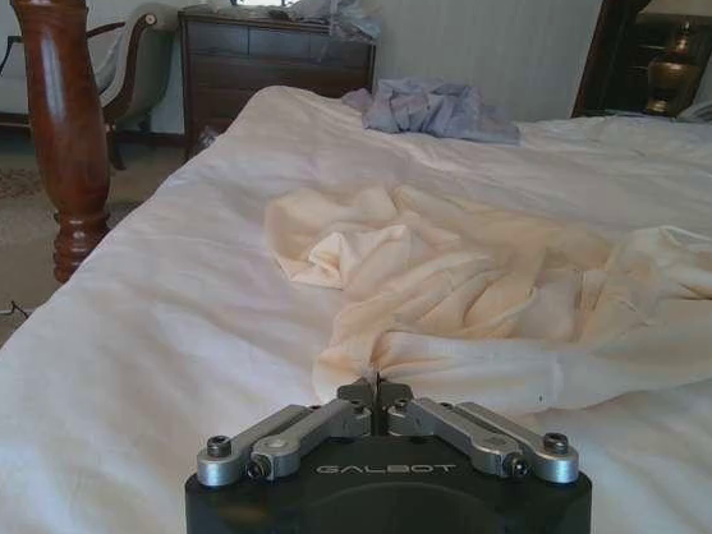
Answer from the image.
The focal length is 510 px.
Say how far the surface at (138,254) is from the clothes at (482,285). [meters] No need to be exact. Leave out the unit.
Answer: 0.29
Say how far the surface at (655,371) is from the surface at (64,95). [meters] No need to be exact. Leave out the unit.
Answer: 0.75
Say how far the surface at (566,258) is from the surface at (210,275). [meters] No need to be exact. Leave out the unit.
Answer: 0.33
